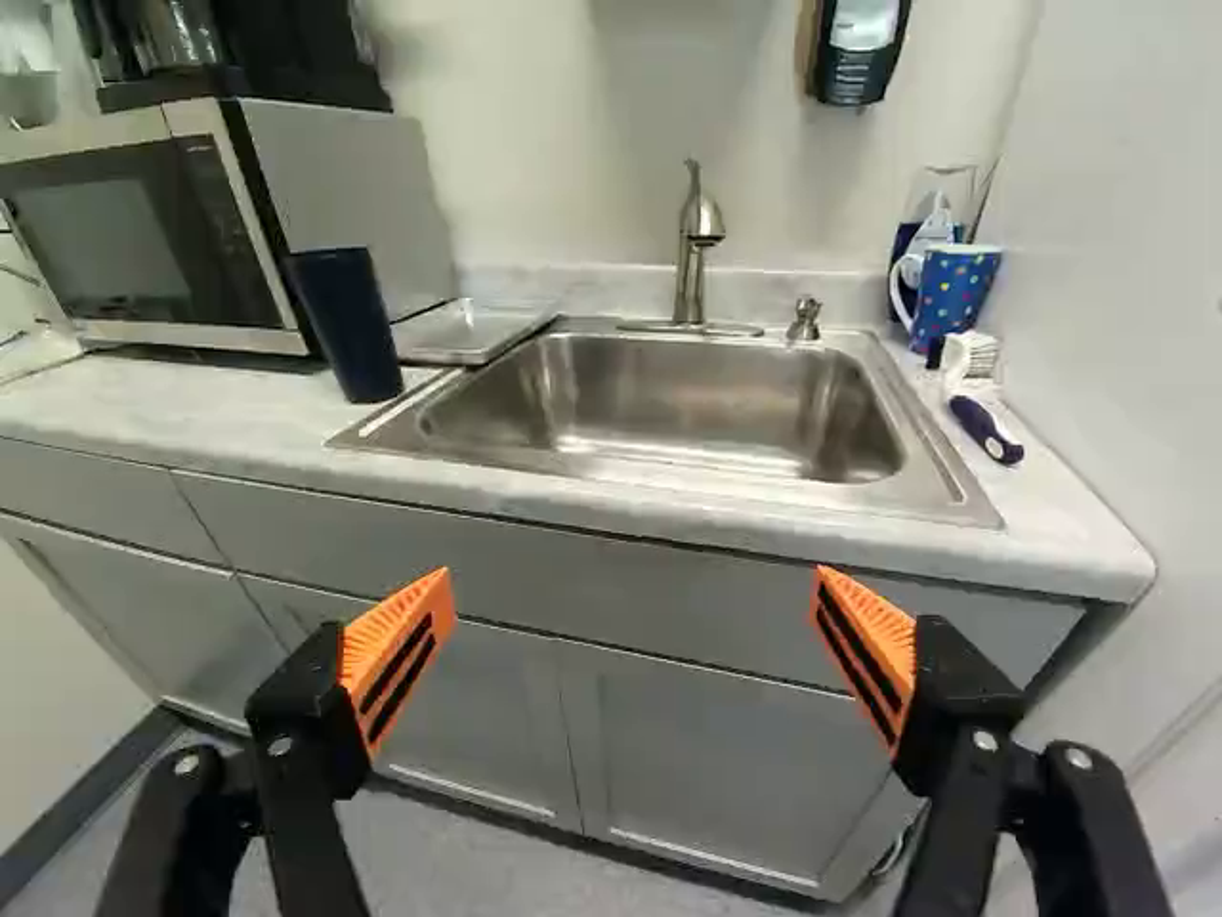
Point to the flat tray, then give the depth in centimetres.

(x=468, y=327), 79.2 cm

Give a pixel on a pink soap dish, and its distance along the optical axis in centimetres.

no pink soap dish in this image

What is the distance between the camera and the sink at (x=669, y=411) (centimetres)? Leave out the unit.

83.6

Point to a small pump, then give the depth in centimetres.

(x=806, y=319), 74.8 cm

What's the z-distance of the blue dotted mug from the camera (centimetres)? Leave out the unit.

61.0

